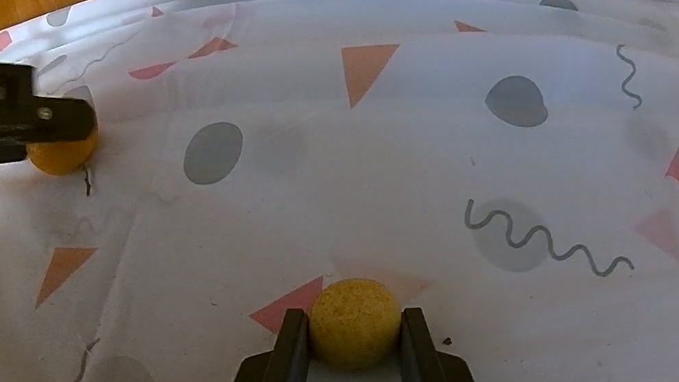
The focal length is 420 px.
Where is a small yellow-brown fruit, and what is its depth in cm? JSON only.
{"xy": [355, 313], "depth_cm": 10.9}
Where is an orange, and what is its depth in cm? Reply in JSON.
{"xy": [55, 159], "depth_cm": 16.5}
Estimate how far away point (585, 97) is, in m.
0.175
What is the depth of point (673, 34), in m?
0.226
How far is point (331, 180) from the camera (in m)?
0.161
